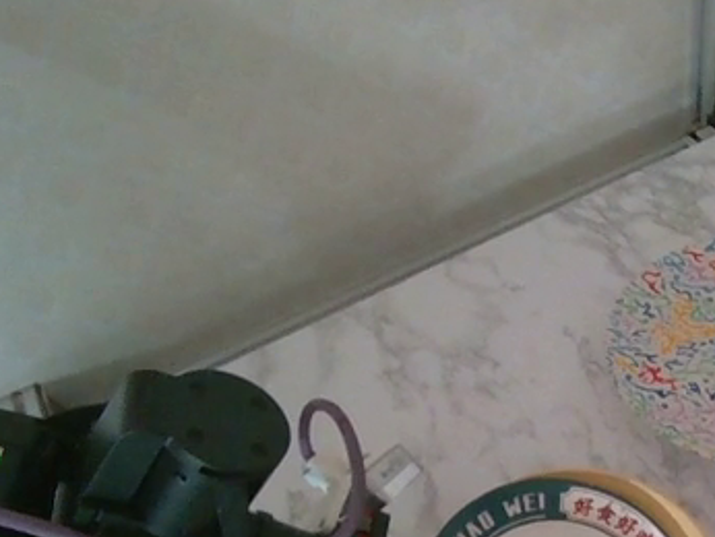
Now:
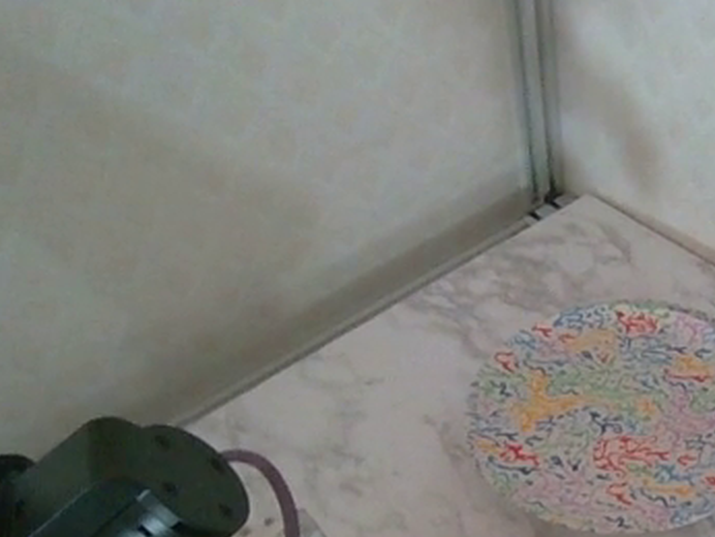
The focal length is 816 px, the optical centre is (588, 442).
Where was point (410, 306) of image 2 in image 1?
[560, 217]
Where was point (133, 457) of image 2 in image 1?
moved
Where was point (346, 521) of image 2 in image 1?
[478, 422]
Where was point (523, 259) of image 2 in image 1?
[680, 180]
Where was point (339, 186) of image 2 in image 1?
[504, 87]
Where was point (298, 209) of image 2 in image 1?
[462, 106]
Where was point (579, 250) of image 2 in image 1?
out of view
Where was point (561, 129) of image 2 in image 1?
out of view
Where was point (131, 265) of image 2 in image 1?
[299, 147]
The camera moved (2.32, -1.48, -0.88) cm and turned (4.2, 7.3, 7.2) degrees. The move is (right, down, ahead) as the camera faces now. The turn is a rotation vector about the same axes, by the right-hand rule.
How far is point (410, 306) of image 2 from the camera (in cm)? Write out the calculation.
Same point in image 1: (560, 217)
Lens distortion: small
Without the rotation = (560, 217) rotated by (-4.2, -7.3, -7.2) degrees = (432, 289)
Disparity in x = 432 - 410 = 22 px
Pixels from centre = 432 - 588 = -156 px
Depth = (focal length * move right - pixels from centre * move ahead) / disparity = (816 * 2.32 - (-156) * (-0.88)) / 22 = (1893.12 - 137.28) / 22 = 1755.84 / 22 = 79.8 cm
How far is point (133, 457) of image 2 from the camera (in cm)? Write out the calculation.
Same point in image 1: it moved, so can't triangulate
Depth by eye ~ 31.0 cm
